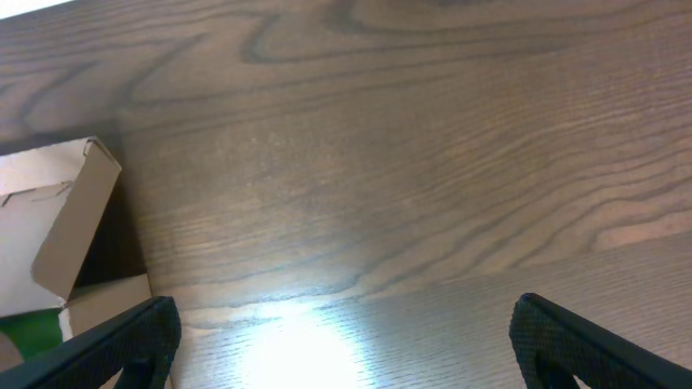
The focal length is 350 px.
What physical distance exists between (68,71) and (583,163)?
0.509 meters

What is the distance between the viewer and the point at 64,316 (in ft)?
0.803

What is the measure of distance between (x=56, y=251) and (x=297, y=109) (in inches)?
8.73

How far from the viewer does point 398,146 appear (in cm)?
33.3

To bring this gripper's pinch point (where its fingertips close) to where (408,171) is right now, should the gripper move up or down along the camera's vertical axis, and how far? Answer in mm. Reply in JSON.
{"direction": "up", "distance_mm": 56}

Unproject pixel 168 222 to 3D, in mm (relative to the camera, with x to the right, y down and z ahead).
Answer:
(-173, 29, 346)

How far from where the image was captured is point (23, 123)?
0.352m

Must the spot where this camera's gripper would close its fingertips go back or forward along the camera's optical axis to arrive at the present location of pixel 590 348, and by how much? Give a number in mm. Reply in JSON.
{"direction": "back", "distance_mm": 29}

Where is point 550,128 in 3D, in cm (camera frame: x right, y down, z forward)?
(19.5, -6.1, 32.6)

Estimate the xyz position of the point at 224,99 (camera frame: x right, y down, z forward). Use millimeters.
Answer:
(-115, -91, 341)

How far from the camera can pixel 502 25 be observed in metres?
0.327

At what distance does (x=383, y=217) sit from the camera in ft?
1.101

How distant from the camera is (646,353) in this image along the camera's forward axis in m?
0.061

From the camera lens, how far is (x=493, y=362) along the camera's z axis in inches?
13.10

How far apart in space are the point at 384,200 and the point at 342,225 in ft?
0.154

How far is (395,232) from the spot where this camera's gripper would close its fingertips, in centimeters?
24.6

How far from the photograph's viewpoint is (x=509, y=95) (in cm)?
32.8

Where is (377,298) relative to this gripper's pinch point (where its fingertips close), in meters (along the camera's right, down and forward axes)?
(0.034, 0.067, 0.242)

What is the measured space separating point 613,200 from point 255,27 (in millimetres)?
377

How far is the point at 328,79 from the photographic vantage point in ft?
1.101

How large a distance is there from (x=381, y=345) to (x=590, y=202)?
240 mm

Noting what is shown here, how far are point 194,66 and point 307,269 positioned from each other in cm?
22.7
